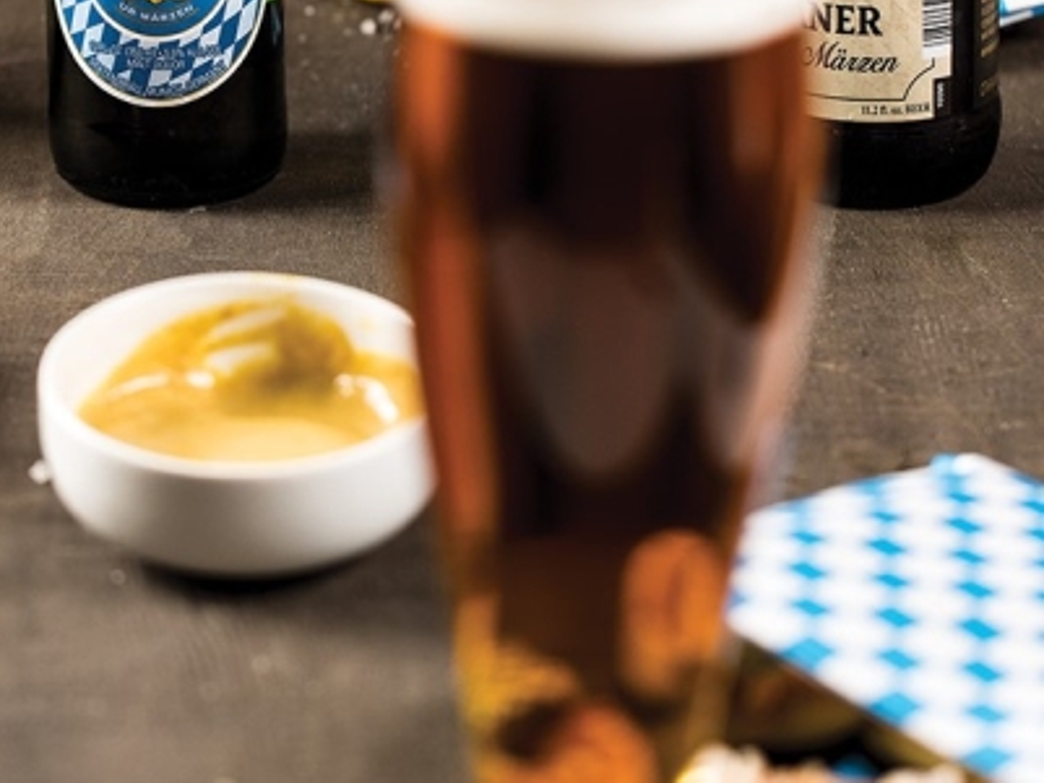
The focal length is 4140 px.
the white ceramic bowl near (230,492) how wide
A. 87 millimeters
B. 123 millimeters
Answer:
A
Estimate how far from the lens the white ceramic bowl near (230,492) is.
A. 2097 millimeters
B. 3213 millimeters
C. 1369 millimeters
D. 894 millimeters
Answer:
D
